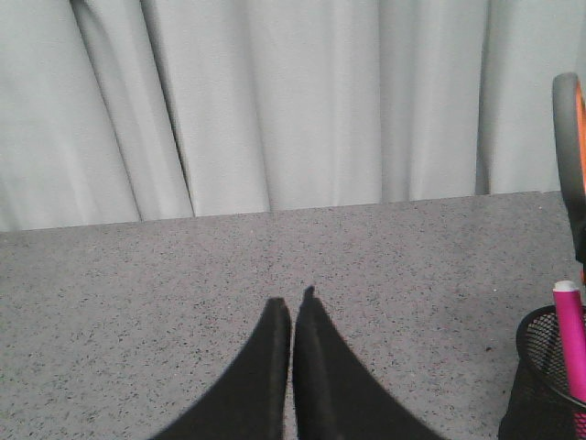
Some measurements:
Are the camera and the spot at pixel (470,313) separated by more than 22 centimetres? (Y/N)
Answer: Y
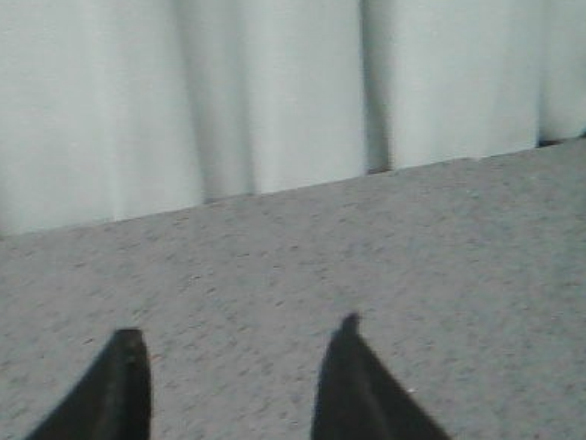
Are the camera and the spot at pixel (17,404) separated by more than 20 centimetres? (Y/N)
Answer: Y
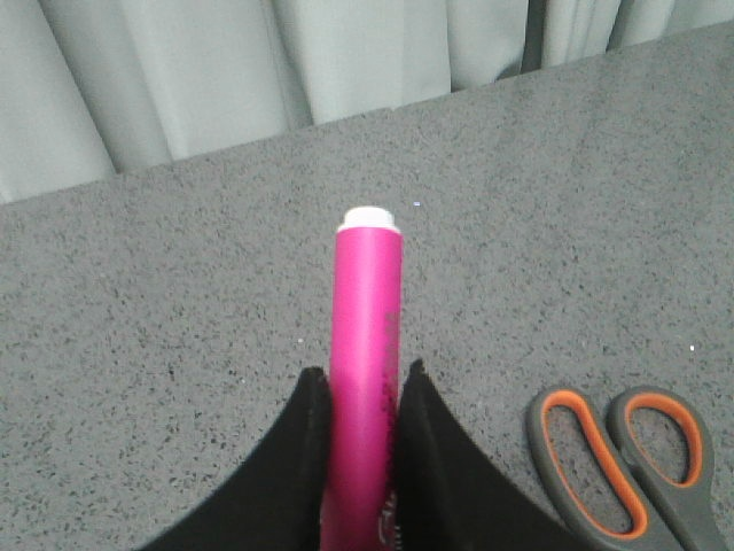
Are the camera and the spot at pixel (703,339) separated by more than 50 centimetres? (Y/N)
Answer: N
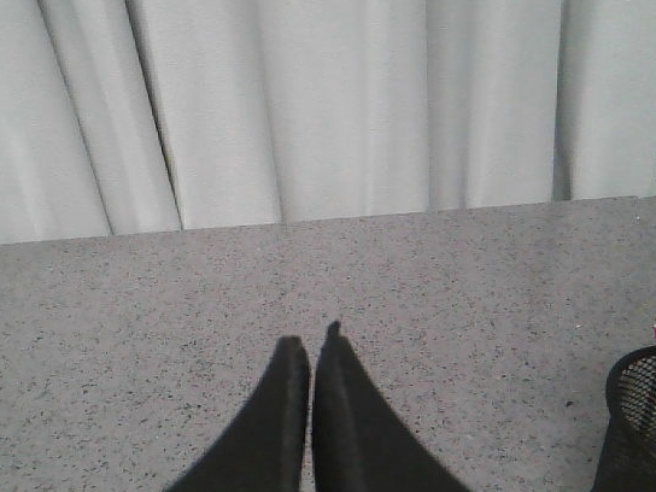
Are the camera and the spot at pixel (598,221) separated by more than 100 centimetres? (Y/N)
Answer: N
